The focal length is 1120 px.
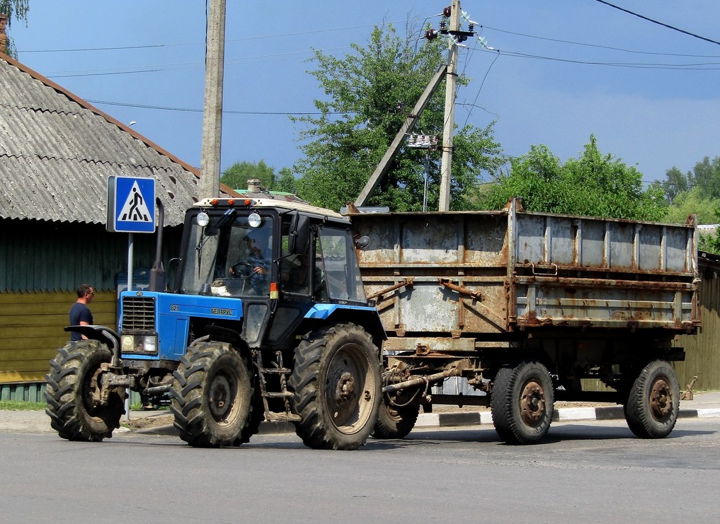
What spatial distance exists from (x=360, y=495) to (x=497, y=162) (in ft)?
112

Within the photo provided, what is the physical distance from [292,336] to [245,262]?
2.90 ft

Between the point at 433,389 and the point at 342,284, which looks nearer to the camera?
the point at 342,284

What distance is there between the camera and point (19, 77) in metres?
19.3

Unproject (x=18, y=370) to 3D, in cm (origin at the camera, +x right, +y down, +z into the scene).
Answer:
(-513, 163, 1679)

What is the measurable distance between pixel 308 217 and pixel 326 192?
29.0 metres

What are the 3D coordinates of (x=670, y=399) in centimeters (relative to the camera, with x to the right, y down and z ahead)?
(414, 184, 1491)

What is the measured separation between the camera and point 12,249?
55.1 ft

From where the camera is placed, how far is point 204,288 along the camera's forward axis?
1124cm

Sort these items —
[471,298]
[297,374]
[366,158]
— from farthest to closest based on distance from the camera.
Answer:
[366,158]
[471,298]
[297,374]

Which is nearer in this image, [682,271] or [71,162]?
[682,271]

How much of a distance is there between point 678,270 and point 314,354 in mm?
6263

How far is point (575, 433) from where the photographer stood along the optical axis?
15500 mm

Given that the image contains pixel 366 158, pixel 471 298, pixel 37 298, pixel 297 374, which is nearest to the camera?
pixel 297 374

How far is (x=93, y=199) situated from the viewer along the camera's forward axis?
17.3 metres

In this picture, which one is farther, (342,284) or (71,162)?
(71,162)

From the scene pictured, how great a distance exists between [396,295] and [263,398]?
10.3 ft

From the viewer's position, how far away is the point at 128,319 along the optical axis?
35.0 ft

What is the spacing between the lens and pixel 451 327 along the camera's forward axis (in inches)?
519

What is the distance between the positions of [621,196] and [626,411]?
30.4 m

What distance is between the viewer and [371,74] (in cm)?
4066

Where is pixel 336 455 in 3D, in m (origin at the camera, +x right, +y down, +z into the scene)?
(-0.22, 1.81, 10.43)

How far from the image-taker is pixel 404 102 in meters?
39.8
